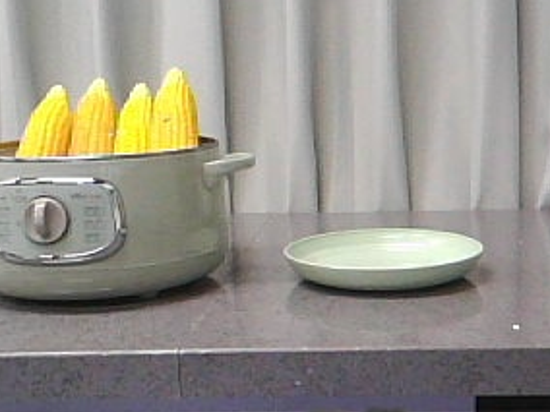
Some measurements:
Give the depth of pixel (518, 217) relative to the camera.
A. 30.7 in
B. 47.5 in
B
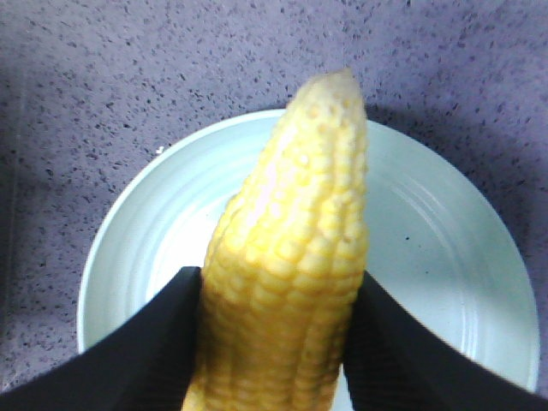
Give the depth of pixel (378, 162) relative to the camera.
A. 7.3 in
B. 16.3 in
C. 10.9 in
A
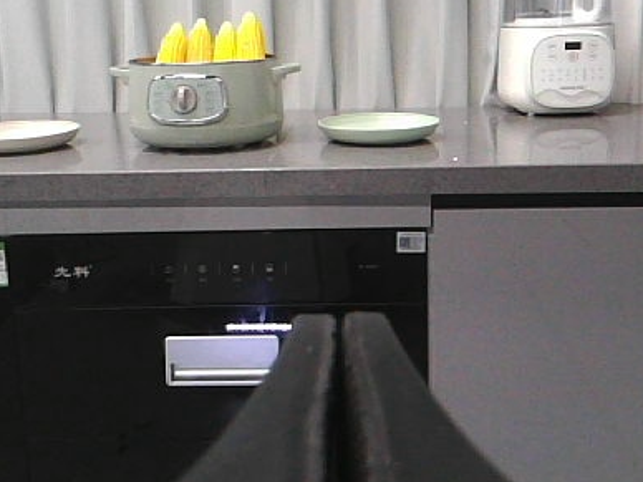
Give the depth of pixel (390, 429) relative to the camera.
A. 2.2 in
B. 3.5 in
B
